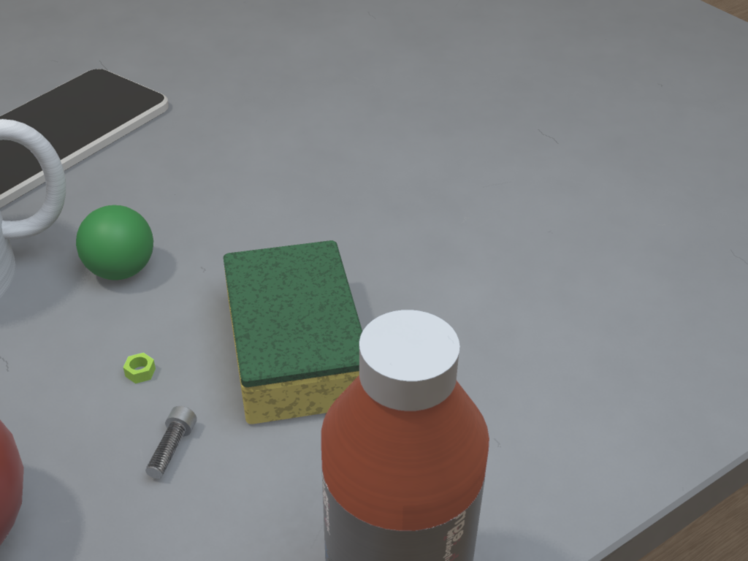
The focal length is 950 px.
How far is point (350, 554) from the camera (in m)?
0.321
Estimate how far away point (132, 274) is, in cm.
50.3
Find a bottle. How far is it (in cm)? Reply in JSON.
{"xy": [404, 449], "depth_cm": 28.8}
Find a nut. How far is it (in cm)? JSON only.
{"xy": [136, 363], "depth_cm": 46.3}
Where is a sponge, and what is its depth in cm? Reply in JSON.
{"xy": [292, 329], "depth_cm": 44.1}
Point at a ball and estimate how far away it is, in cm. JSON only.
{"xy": [115, 242], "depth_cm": 48.7}
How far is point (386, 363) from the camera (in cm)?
27.9
